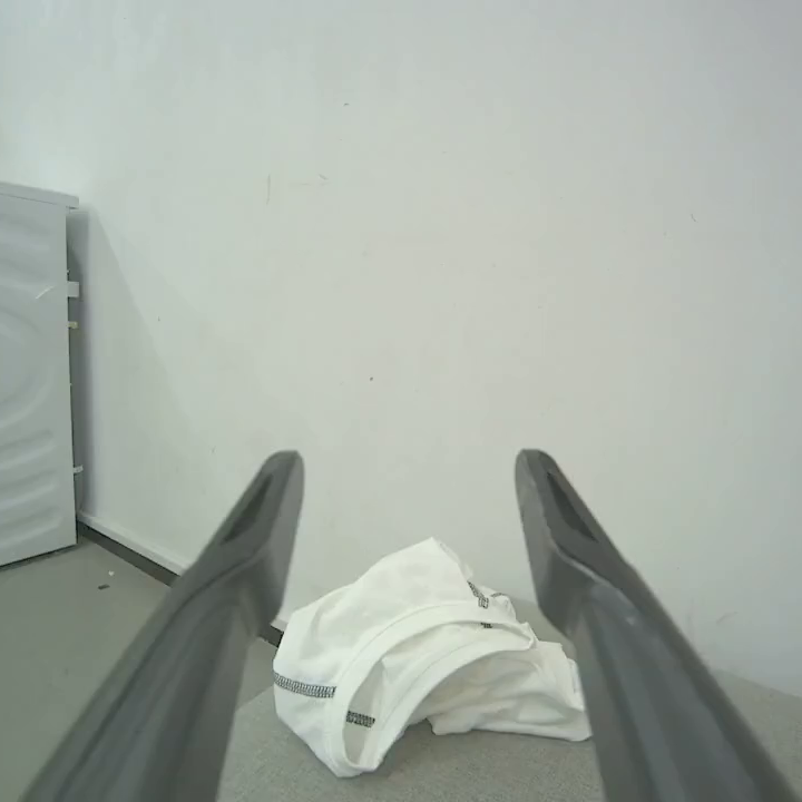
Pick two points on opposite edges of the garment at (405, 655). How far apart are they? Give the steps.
Actual span ≈ 18.9 cm
Endpoints: (273, 676), (534, 635)
Span in the image = sqrt((534 - 273)^2 + (676 - 635)^2) = 264 px
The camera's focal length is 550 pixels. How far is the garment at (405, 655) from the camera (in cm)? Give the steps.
Depth = focal length * actual span / span in the image = 550 * 18.9 / 264 = 39.4 cm
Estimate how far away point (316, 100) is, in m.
0.899
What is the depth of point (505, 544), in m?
0.794
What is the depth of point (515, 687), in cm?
39.1
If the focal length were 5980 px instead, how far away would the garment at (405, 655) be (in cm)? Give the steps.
Depth = focal length * actual span / span in the image = 5980 * 18.9 / 264 = 428.1 cm
